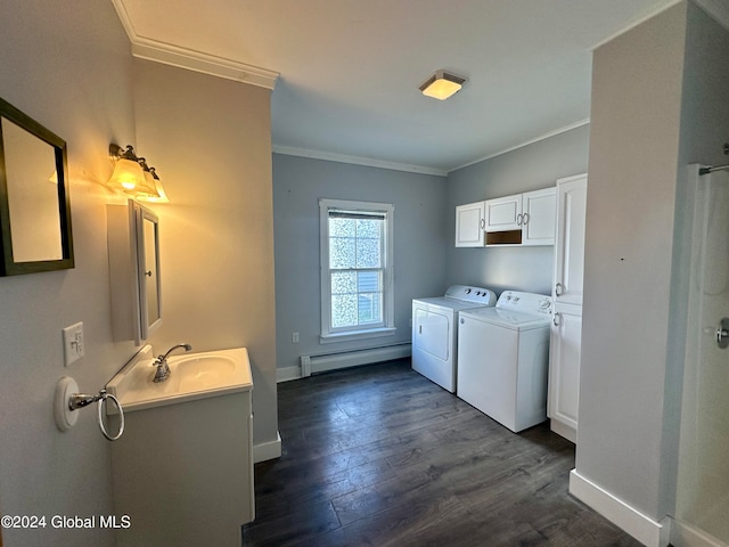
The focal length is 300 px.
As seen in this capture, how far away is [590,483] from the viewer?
1690mm

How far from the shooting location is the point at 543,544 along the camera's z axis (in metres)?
1.48

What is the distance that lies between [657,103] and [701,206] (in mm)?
515

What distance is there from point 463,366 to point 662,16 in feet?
8.52

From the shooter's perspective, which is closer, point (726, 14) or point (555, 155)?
point (726, 14)

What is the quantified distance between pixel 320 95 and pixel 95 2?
127 cm

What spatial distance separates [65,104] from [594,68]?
238 centimetres

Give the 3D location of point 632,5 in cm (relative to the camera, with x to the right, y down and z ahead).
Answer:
(121, -121, 136)

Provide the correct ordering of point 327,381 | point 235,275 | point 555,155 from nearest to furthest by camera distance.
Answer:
point 235,275, point 555,155, point 327,381

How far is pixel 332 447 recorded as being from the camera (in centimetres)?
221

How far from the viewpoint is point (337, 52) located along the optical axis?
5.64 feet

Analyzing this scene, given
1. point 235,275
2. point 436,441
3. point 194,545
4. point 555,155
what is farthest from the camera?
point 555,155

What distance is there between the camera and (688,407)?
4.79 feet

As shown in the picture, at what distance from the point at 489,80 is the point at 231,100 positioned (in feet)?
5.42

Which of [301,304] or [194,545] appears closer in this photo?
[194,545]

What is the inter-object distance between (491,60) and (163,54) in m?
1.87

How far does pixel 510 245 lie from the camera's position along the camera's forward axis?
3049 millimetres

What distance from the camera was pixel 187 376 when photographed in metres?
1.64

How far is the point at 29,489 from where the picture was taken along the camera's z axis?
2.47 feet

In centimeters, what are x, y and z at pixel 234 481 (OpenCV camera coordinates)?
(-61, 98, 142)

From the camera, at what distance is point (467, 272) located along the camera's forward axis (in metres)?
3.91

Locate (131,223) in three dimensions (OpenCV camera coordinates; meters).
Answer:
(-1.00, -0.21, 1.29)

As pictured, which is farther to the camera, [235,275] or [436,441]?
[436,441]
